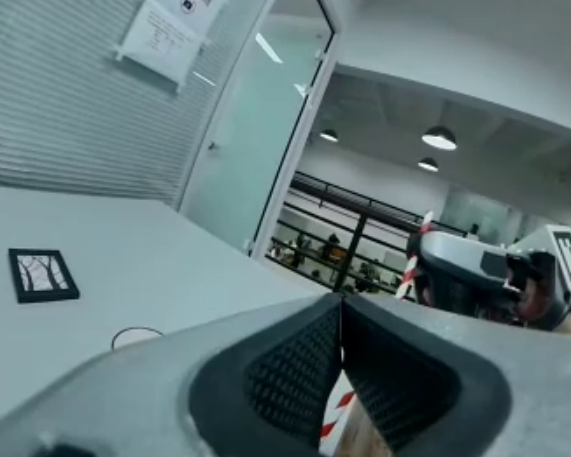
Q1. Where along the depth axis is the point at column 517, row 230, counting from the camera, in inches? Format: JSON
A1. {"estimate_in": 142.1}

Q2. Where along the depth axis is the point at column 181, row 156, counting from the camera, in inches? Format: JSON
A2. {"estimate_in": 48.9}

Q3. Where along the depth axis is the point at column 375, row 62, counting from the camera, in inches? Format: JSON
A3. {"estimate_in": 74.2}

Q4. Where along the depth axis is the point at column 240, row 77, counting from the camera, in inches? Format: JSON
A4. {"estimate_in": 52.7}

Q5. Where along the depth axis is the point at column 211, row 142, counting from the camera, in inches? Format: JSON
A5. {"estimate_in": 51.5}

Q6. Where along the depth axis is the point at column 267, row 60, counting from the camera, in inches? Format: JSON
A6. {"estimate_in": 57.0}

